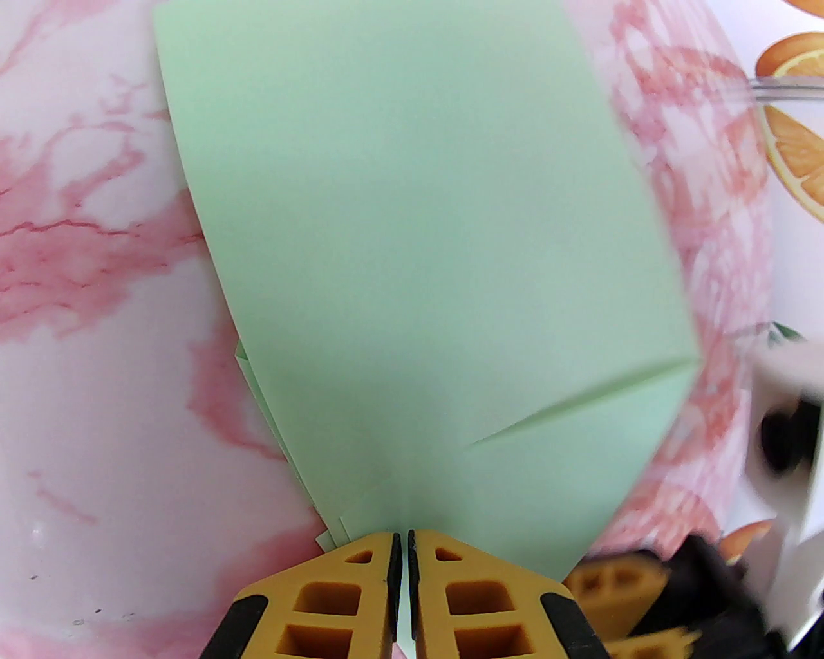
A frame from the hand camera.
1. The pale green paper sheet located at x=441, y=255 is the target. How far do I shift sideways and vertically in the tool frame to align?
In the gripper's own frame, pointing the fingers straight at the pale green paper sheet located at x=441, y=255 calls for a shift of 15 millimeters right and 56 millimeters up.
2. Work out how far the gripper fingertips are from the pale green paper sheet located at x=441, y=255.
Measured from the fingertips, the pale green paper sheet located at x=441, y=255 is 63 millimeters away.
